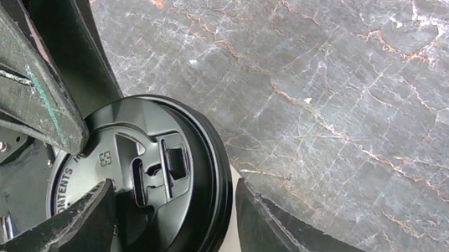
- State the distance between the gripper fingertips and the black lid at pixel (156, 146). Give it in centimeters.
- 1.9 cm
